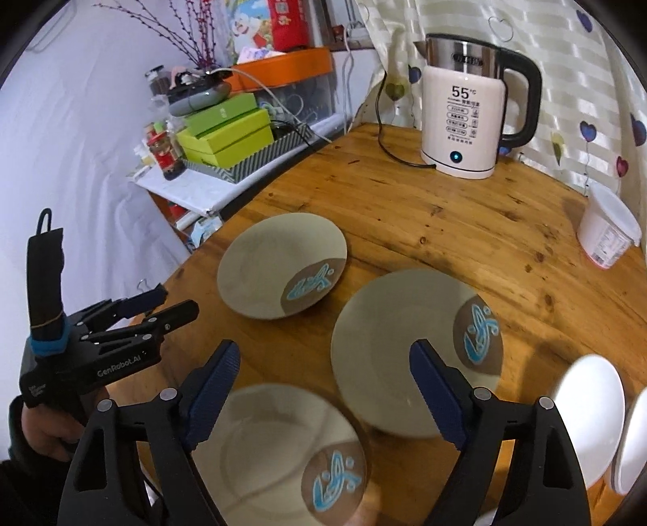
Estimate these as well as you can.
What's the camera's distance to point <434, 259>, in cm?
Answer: 25.6 cm
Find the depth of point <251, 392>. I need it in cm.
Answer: 19.1 cm
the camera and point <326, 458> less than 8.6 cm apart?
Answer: nope
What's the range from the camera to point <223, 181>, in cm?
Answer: 46.7 cm
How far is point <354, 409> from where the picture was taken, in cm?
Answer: 16.6 cm
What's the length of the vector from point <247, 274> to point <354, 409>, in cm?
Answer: 18.7 cm
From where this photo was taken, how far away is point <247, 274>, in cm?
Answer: 27.8 cm
